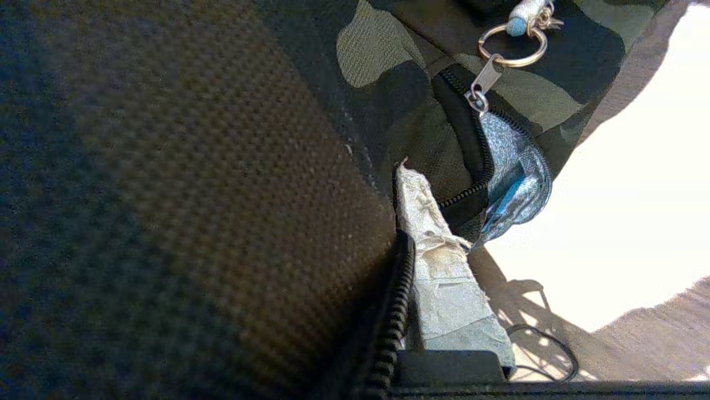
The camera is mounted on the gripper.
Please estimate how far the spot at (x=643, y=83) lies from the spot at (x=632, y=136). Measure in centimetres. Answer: 5.3
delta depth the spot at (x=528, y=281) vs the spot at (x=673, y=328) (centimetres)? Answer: 10.7
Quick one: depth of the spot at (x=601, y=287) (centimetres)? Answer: 47.8
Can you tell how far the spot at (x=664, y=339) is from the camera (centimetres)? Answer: 47.3
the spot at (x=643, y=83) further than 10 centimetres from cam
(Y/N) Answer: Y.
